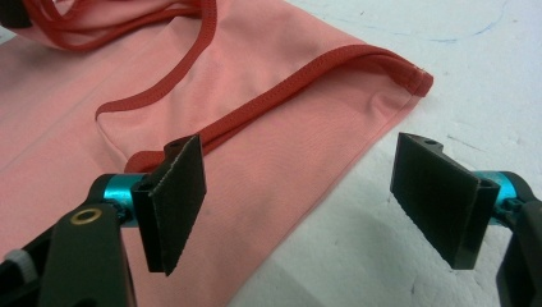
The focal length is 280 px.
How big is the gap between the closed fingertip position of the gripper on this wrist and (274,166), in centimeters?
1.7

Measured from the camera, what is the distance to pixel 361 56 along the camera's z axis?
0.140 m

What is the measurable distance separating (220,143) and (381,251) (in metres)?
0.086

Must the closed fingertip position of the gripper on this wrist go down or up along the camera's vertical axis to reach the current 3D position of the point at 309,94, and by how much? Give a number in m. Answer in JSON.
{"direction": "up", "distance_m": 0.039}

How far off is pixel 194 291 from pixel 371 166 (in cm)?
8.8

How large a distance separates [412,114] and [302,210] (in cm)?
7.3

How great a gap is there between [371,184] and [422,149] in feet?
0.135

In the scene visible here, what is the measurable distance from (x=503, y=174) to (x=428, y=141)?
0.020m

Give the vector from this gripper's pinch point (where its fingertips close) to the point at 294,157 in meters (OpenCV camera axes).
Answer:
(0.002, -0.004, 0.018)

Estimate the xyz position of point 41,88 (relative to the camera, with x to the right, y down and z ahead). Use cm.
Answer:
(-17.0, -4.8, 20.4)

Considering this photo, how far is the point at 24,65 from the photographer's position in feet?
0.753

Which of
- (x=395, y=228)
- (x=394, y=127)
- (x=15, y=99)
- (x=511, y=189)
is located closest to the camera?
(x=511, y=189)

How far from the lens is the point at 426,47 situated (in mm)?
161

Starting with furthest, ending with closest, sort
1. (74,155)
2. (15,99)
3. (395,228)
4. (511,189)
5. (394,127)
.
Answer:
1. (15,99)
2. (74,155)
3. (394,127)
4. (395,228)
5. (511,189)

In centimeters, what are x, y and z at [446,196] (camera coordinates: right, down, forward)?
(4.5, 1.1, 7.1)

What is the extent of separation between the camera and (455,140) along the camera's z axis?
124 mm

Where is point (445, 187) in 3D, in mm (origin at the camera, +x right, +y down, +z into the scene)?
(45, 9, 71)

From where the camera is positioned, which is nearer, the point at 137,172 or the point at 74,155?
the point at 137,172

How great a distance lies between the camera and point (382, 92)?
14.4 centimetres

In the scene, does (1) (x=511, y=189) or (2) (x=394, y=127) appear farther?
(2) (x=394, y=127)

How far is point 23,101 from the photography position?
0.198 meters

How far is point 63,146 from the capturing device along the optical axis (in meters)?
0.161

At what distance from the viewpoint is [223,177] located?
0.129 meters

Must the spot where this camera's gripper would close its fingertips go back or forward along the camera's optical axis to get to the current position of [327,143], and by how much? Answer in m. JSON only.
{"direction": "forward", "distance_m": 0.020}

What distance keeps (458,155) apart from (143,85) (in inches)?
7.20

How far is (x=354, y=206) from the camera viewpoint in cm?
11.4
